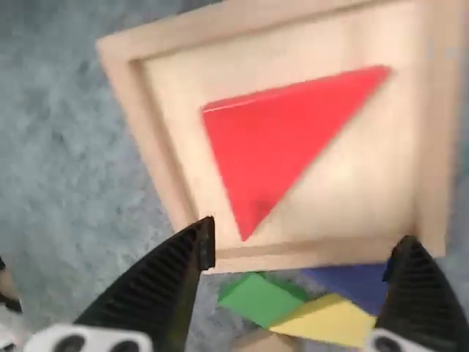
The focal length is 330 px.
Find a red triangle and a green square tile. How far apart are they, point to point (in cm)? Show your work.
Red triangle: pixel (266, 135), depth ≈ 13.3 cm
Green square tile: pixel (261, 298), depth ≈ 18.8 cm
Gap across the image ≈ 8.6 cm
Depth gap = 18.8 − 13.3 = 5.5 cm
Straight-line distance = √(gap across the image² + depth gap²) = √(8.6² + 5.5²) = 10.2 cm
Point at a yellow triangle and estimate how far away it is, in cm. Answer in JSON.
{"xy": [331, 319], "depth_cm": 18.7}
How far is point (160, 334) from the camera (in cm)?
7.7
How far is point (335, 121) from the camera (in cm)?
12.6
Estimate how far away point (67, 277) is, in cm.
21.4
